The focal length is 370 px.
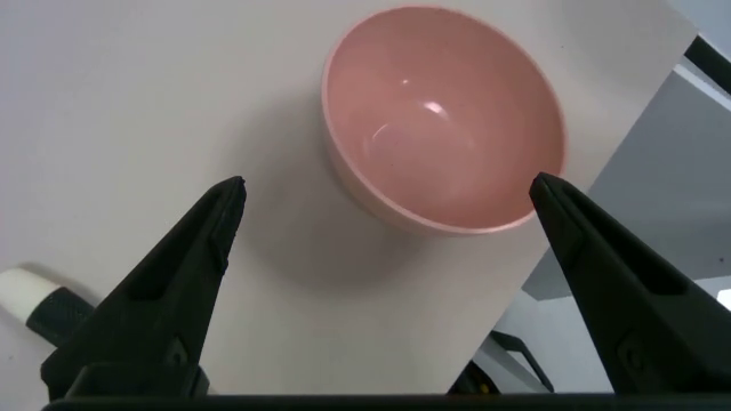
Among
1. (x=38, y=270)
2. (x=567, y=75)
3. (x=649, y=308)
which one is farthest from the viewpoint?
(x=567, y=75)

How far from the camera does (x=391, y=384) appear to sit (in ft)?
0.741

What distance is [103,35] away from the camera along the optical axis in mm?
265

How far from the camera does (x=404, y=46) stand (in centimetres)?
24.7

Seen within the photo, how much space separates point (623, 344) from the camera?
0.280 feet

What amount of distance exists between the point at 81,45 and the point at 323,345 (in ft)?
0.863

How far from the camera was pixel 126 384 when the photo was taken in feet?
0.209

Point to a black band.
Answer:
[57, 314]

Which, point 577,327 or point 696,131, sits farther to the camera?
point 577,327

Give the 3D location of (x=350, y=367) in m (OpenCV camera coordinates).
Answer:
(-0.008, 0.093, 0.224)

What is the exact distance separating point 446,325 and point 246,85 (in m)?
0.221

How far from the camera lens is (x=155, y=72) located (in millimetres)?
263

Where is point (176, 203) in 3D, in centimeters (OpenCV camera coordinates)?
(-11.8, -0.5, 23.5)

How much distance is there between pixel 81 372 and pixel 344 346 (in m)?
0.176

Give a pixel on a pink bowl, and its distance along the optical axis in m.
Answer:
(444, 114), 0.275 m

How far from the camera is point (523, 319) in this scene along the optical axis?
106.9 centimetres

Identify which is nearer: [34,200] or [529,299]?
[34,200]

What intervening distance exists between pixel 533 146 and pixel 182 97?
239 mm

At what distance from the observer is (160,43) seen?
0.892ft
